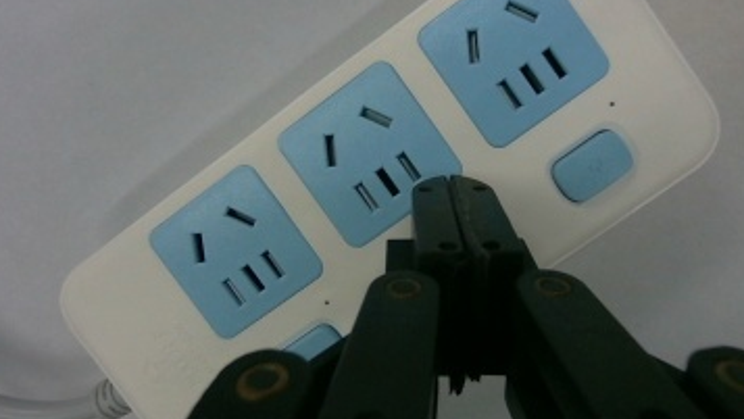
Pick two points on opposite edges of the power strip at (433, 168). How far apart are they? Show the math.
Actual size ≈ 16.2 cm
Opposite edges: (116, 386), (653, 19)
Apparent size = sqrt((653 - 116)^2 + (386 - 19)^2) = 650 px
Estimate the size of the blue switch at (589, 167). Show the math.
Actual size ≈ 1.8 cm
Opposite edges: (559, 188), (625, 144)
Apparent size = sqrt((625 - 559)^2 + (188 - 144)^2) = 79 px
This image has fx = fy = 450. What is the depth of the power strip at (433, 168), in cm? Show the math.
Distance from the camera = focal length * actual size / apparent size = 450 * 16.2 / 650 = 11.2 cm
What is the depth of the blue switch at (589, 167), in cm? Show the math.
Distance from the camera = focal length * actual size / apparent size = 450 * 1.8 / 79 = 10.3 cm
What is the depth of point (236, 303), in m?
0.114
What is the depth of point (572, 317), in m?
0.064
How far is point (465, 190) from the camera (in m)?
0.096
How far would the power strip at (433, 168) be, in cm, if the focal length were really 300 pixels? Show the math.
Distance from the camera = focal length * actual size / apparent size = 300 * 16.2 / 650 = 7.5 cm
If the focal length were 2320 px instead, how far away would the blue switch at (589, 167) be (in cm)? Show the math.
Distance from the camera = focal length * actual size / apparent size = 2320 * 1.8 / 79 = 52.9 cm
